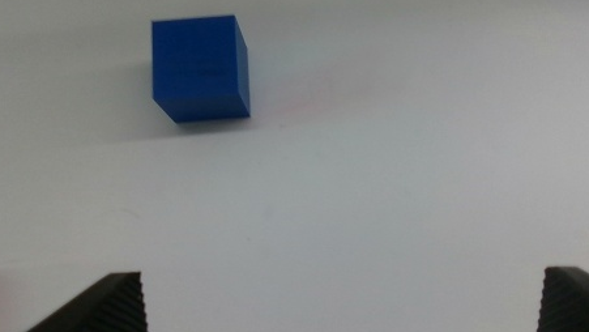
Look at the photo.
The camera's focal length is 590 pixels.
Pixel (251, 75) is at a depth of 41 centimeters.
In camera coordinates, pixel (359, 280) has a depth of 37 centimeters.
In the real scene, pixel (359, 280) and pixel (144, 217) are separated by 14 centimeters, point to point.
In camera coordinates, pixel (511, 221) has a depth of 37 centimeters.
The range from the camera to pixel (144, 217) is 38 centimeters.
